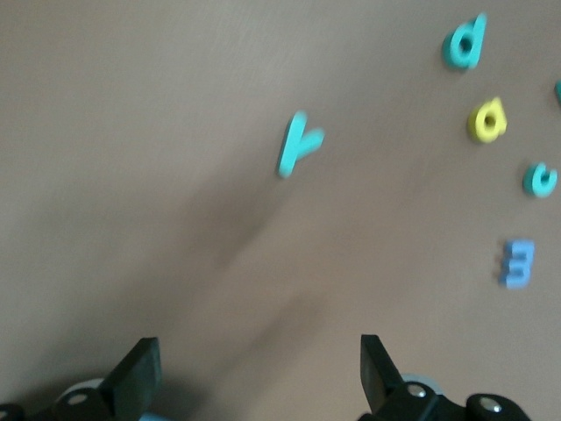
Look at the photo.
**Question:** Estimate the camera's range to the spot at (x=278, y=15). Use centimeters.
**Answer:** 19.6 cm.

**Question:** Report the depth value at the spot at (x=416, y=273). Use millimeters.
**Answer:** 254 mm.

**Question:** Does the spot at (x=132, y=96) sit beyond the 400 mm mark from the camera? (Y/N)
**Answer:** N.

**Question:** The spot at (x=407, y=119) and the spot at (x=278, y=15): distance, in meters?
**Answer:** 0.107 m.

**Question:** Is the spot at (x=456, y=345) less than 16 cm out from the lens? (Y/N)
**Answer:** N.

